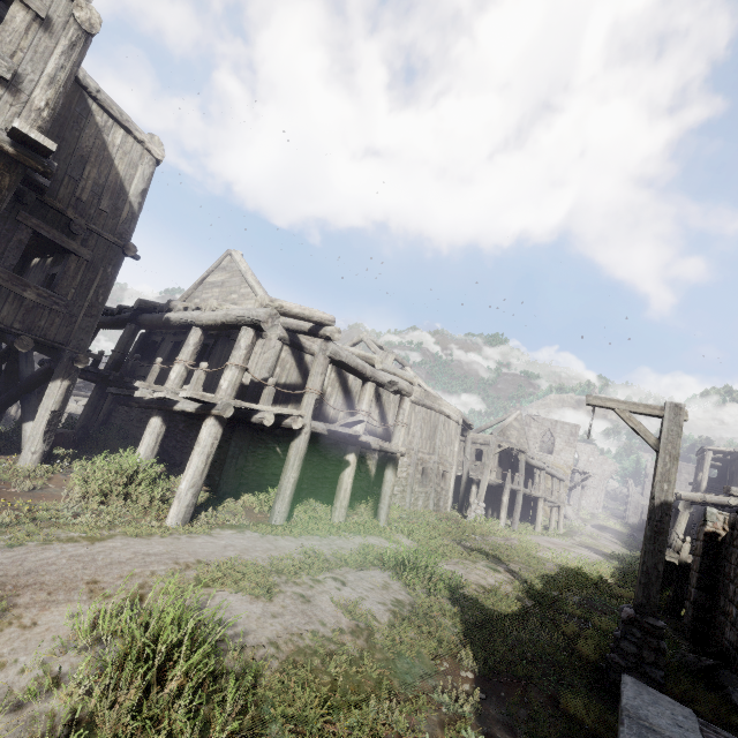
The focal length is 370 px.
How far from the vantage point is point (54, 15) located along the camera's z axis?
19.4 ft

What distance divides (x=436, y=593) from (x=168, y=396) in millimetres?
6950

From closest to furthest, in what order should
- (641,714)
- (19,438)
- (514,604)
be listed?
(641,714) → (514,604) → (19,438)

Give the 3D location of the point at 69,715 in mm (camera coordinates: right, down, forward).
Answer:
(-2133, 2471, 2631)

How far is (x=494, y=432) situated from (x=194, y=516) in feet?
79.1

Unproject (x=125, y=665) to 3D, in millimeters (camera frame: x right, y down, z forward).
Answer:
(-1980, 2411, 2996)

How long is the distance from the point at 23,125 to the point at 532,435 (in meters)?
48.3

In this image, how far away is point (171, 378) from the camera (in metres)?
9.47

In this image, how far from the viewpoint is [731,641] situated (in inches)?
328

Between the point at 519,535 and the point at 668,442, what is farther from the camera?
the point at 519,535

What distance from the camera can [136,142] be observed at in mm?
8969

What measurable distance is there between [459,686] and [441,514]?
14.1 meters

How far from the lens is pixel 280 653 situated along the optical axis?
13.3ft

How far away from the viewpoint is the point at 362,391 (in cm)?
1178

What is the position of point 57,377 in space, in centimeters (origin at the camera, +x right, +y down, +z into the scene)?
(-695, 19, 823)

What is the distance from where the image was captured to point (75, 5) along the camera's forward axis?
602cm

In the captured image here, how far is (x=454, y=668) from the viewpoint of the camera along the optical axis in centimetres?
517

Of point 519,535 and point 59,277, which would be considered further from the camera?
point 519,535

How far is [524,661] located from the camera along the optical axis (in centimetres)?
584

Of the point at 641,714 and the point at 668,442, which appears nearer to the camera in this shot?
the point at 641,714

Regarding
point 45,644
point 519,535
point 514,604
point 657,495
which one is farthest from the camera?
point 519,535

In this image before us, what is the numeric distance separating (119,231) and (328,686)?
9962 millimetres

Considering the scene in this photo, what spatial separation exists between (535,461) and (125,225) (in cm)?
2828
